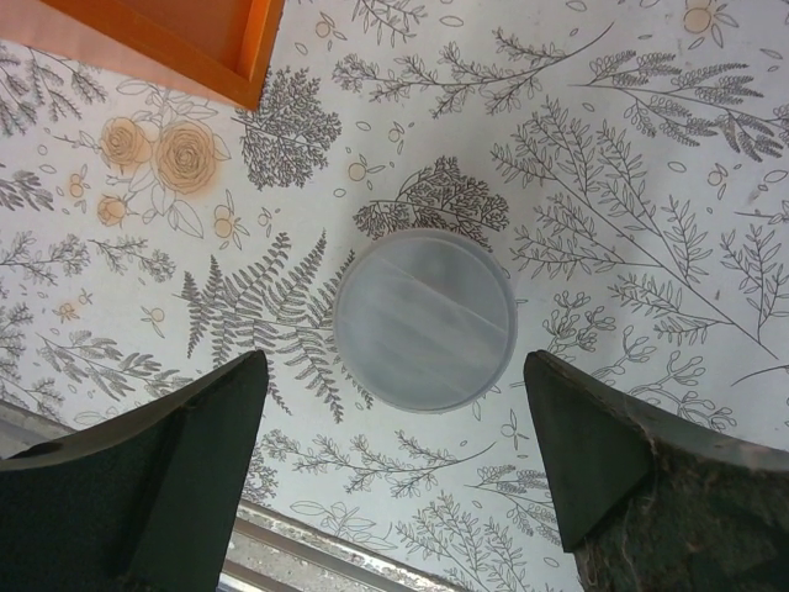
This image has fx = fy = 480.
Q1. Give me the width of the round pale lid, please. I need it in millimetres.
A1. 68 mm

Q2. How far away from the viewer does the round pale lid sit, in millimetres?
A2. 175 mm

